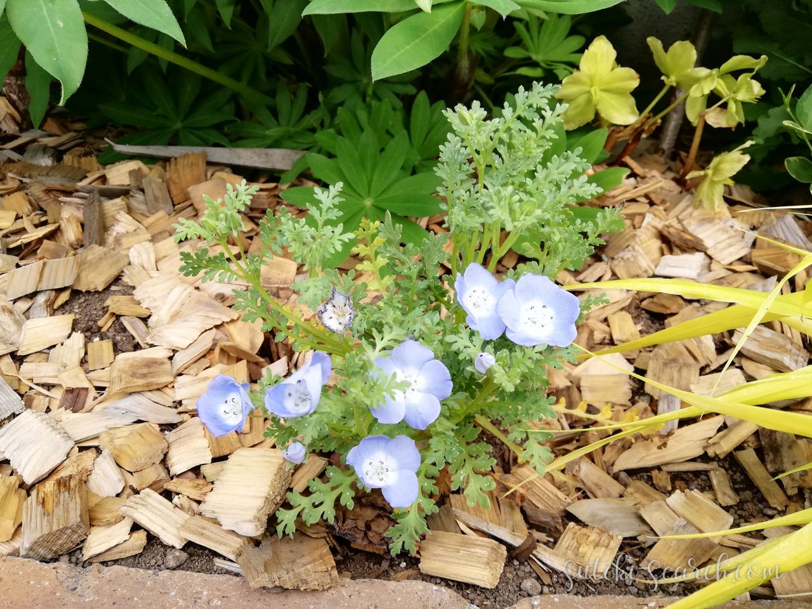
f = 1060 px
**Question:** What is the Euclidean distance between the blue flower seen at (418, 388) and the nemophila plant seen at (414, 321)? Measure in cm.
**Answer:** 2.7

**Question:** How far is the green stem seen at (176, 58) away from the wood shard seen at (669, 447)? Measure in cm.
**Answer:** 28.9

**Question:** Guess how far the green seedling leaf seen at (37, 89) is from the lens. Measure in cm.
**Answer:** 50.8

**Question:** am i right that the chartreuse flower seen at (599, 89) is further from camera than the nemophila plant
Reply YES or NO.
**Answer:** YES

**Question:** Which is nearer to us in this shot, the blue flower seen at (418, 388) or the wood shard seen at (669, 447)?
**Answer:** blue flower

**Question:** Work out which of the spot at (126, 177) and the spot at (519, 404) is closer to the camera.
**Answer:** spot at (519, 404)

